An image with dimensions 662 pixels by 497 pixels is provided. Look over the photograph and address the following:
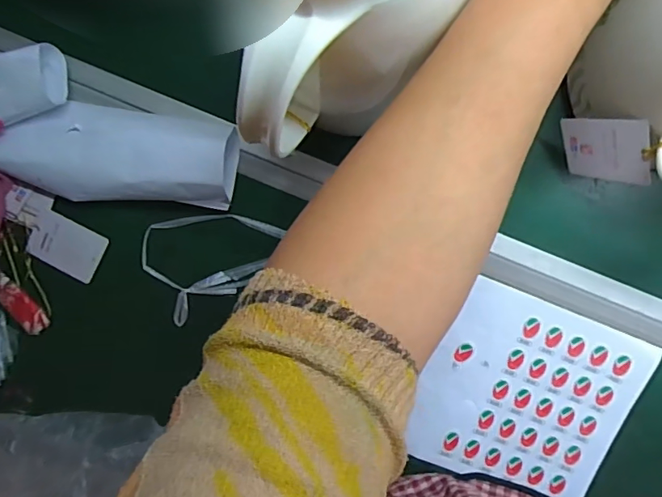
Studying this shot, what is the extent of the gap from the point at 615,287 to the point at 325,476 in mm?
380

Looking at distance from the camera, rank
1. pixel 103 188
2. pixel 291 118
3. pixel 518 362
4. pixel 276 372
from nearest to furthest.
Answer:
pixel 276 372
pixel 291 118
pixel 103 188
pixel 518 362

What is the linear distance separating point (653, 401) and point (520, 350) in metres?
0.131

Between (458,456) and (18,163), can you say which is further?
(458,456)

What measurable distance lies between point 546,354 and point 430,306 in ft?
0.963

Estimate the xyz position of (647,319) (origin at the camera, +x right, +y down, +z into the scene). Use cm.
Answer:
(29.0, 6.5, 45.4)

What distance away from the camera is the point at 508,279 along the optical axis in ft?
1.487

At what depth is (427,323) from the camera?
0.229 m

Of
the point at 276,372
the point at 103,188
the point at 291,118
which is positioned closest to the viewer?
the point at 276,372

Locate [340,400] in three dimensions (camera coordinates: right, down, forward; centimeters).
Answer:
(0.4, 6.4, 20.6)

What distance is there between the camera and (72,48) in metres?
0.448

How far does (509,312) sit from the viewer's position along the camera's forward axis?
45.7 cm

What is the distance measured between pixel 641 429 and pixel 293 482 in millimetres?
430

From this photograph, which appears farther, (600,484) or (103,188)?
(600,484)

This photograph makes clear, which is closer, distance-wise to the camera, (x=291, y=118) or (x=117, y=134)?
(x=291, y=118)

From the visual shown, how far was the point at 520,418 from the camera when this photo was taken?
47.3 cm

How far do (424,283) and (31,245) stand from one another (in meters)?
0.417

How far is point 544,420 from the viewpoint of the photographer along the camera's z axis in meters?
0.473

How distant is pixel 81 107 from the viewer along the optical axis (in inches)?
17.17

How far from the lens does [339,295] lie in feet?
0.698

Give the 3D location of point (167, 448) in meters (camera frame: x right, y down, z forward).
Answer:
(-0.067, 0.082, 0.198)

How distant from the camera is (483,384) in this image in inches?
18.42

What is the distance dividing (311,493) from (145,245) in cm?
34.9
